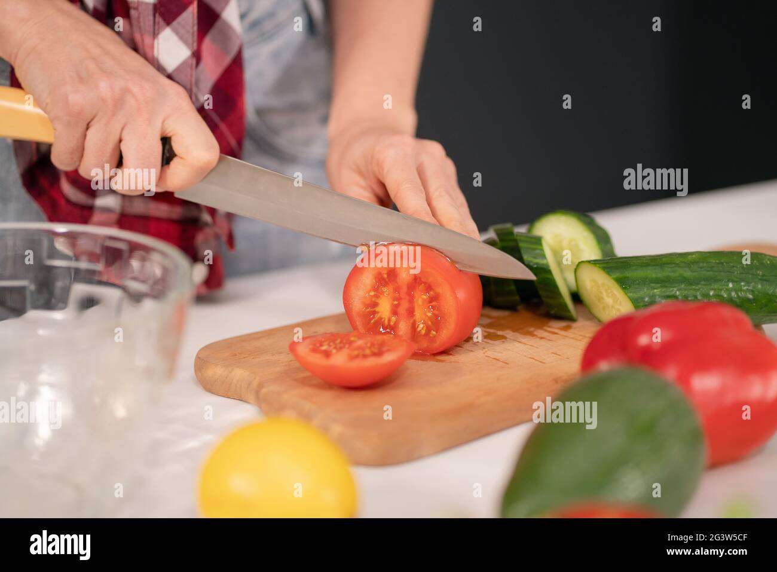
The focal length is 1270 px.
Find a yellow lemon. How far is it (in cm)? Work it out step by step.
Position in the image: (277, 473)
Edge pixels: (202, 473), (352, 478)
Size in pixels = sqrt((352 - 202)^2 + (478 - 473)^2) = 150 px
Physical size: about 5.8 cm
Depth = focal length * physical size / size in pixels = 1270 * 5.8 / 150 = 49.1 cm
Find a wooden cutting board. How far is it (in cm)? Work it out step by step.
Position in the image: (415, 388)
Edge pixels: (207, 388), (577, 370)
Size in pixels = sqrt((577 - 207)^2 + (388 - 370)^2) = 370 px
Physical size: about 18.3 cm
Depth = focal length * physical size / size in pixels = 1270 * 18.3 / 370 = 62.8 cm
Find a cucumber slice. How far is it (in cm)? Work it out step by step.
Position in the image: (547, 276)
Edge pixels: (523, 232), (569, 318)
Size in pixels = sqrt((569 - 523)^2 + (318 - 232)^2) = 98 px
Physical size: about 5.7 cm
Depth = focal length * physical size / size in pixels = 1270 * 5.7 / 98 = 73.9 cm
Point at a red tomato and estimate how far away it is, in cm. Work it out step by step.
Position in the image: (412, 298)
Edge pixels: (346, 283), (479, 312)
Size in pixels = sqrt((479 - 346)^2 + (312 - 283)^2) = 136 px
Physical size: about 7.4 cm
Depth = focal length * physical size / size in pixels = 1270 * 7.4 / 136 = 69.1 cm
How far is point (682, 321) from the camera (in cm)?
55.5
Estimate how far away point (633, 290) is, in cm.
69.6
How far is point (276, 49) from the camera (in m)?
0.889
